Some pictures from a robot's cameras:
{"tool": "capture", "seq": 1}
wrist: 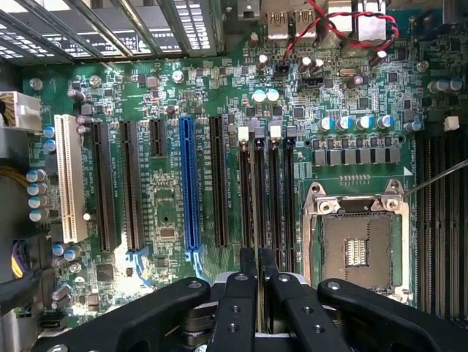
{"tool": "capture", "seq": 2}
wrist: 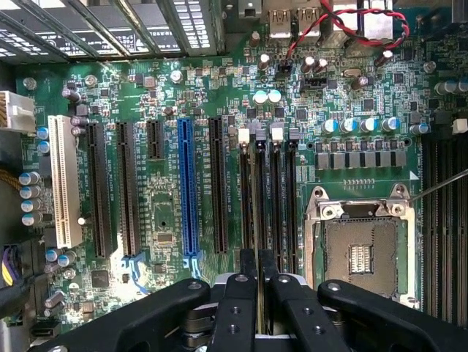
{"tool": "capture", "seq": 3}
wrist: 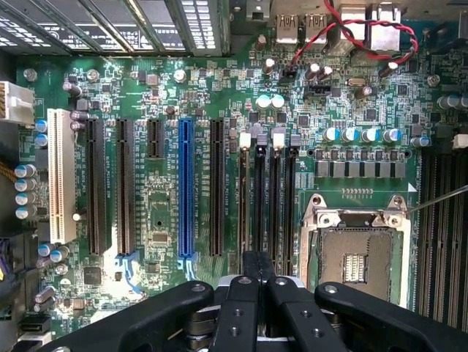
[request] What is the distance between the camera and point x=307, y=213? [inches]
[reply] That's 7.7 in.
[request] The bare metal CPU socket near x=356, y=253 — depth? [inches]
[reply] Close to 7.8 in.
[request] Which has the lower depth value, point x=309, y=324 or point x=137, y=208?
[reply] That's point x=309, y=324.
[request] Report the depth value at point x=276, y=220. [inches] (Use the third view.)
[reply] I'd estimate 7.7 in.
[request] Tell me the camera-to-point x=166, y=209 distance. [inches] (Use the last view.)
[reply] Roughly 7.8 in.
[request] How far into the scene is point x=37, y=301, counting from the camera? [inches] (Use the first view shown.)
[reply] Around 7.5 in.
